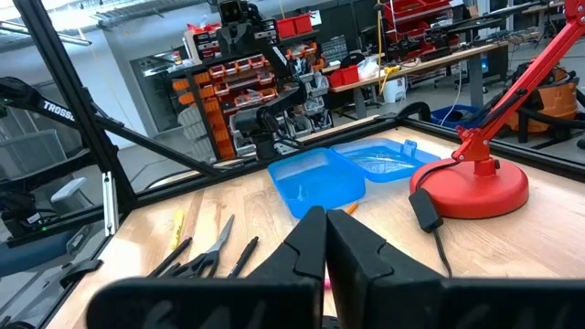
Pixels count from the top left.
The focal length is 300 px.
The planar move that aligns the end effector with the black pen at pixel (250,247) is 7.5 centimetres to the left and 20.4 centimetres down.
